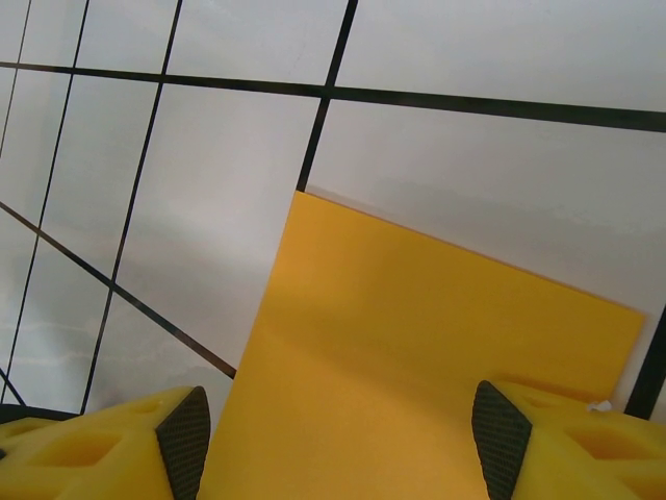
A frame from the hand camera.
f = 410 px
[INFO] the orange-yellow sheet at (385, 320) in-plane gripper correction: right 0.012 metres / up 0.007 metres
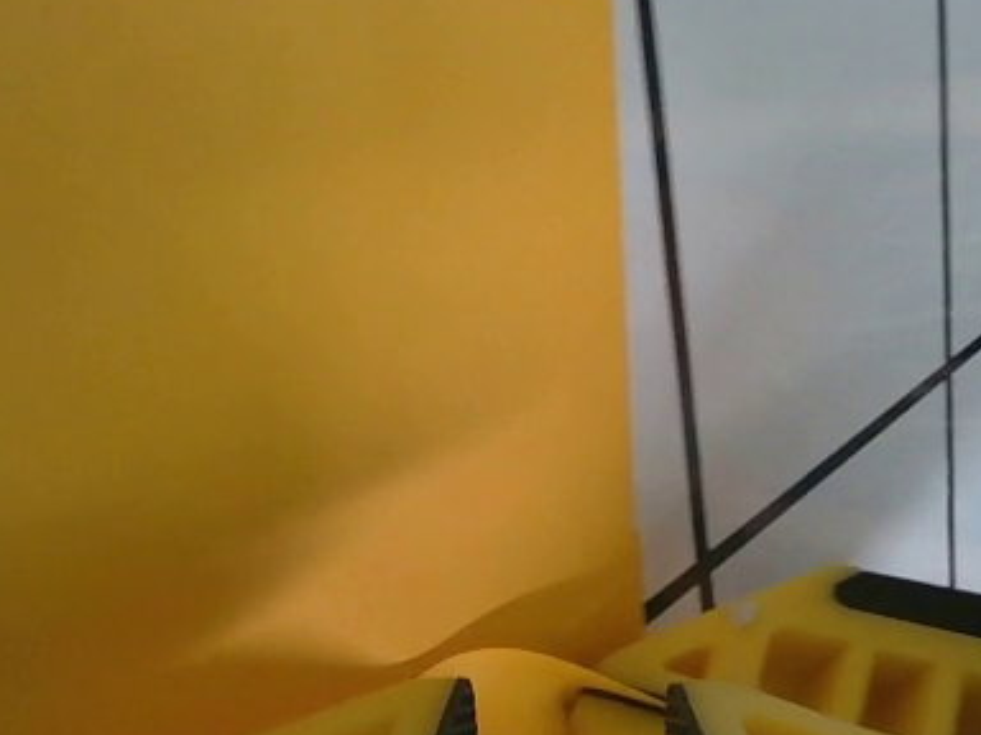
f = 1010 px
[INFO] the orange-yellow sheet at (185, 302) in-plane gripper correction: left 0.036 metres / up 0.035 metres
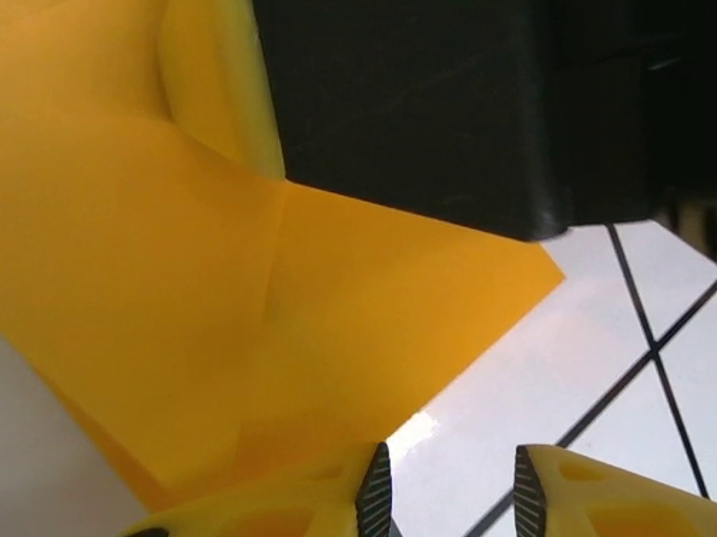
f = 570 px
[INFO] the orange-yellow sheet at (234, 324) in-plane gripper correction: left 0.041 metres / up 0.015 metres
